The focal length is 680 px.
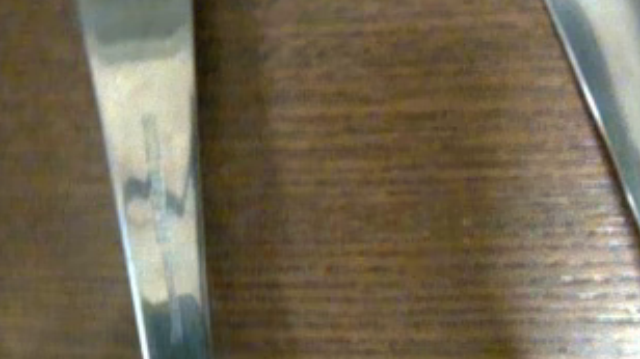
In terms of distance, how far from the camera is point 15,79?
0.098 metres

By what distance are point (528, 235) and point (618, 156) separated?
0.015 metres

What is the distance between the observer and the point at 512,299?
9.5 centimetres

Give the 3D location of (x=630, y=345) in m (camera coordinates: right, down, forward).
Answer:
(0.042, 0.023, 0.094)

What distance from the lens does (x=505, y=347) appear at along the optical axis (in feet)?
0.314

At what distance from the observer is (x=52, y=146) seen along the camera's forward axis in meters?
0.098

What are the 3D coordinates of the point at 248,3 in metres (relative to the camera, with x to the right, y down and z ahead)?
(-0.010, -0.024, 0.095)

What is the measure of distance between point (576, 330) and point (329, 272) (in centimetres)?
3.5

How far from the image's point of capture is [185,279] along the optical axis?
9.8 cm

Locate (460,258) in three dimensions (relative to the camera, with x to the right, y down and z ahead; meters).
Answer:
(0.019, 0.011, 0.095)

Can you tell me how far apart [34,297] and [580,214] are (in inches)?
3.18

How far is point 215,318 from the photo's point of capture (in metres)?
0.099

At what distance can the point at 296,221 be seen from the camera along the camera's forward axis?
9.7 centimetres

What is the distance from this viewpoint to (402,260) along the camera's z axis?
96 millimetres

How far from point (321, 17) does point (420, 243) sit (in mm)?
34

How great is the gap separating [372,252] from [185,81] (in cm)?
3.6

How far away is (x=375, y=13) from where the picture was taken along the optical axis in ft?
0.307

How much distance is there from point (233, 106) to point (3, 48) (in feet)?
0.118
